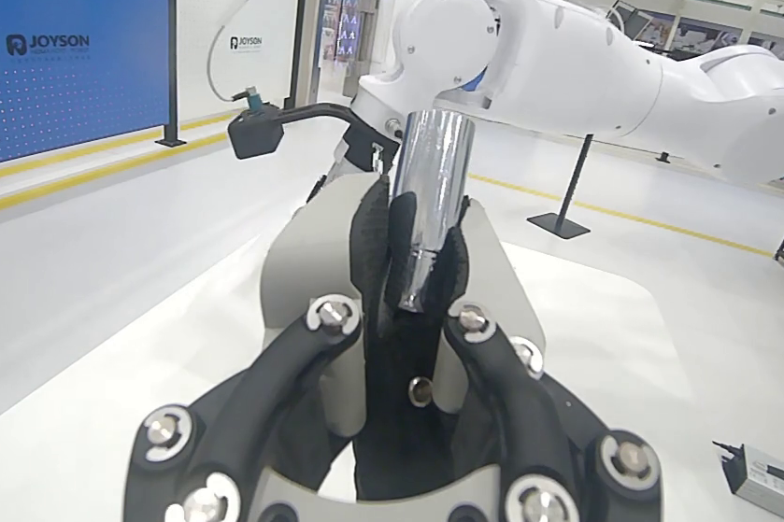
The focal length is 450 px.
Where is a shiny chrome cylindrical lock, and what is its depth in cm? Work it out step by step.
Location: (435, 151)
Endpoints: (410, 310), (441, 110)
Size in pixels = sqrt((441 - 410)**2 + (310 - 110)**2) = 202 px
Physical size ~ 5.3 cm
Depth = focal length * physical size / size in pixels = 450 * 5.3 / 202 = 11.8 cm
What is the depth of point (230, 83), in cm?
324.8
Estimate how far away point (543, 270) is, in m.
0.72
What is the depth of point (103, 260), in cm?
159.5
